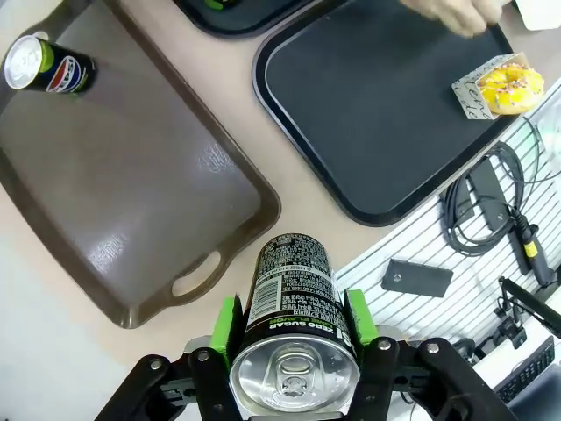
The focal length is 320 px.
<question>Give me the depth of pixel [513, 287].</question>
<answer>Approximately 49.5 cm.</answer>
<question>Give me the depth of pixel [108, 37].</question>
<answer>Approximately 30.1 cm.</answer>
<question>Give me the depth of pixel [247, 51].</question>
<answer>Approximately 32.6 cm.</answer>
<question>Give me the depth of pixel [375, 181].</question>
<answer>Approximately 37.8 cm.</answer>
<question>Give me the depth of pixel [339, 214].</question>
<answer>Approximately 38.7 cm.</answer>
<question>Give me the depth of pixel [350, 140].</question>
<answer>Approximately 36.2 cm.</answer>
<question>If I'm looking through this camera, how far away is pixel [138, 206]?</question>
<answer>Roughly 36.3 cm.</answer>
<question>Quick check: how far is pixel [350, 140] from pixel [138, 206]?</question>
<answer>Around 26.7 cm, point to point.</answer>
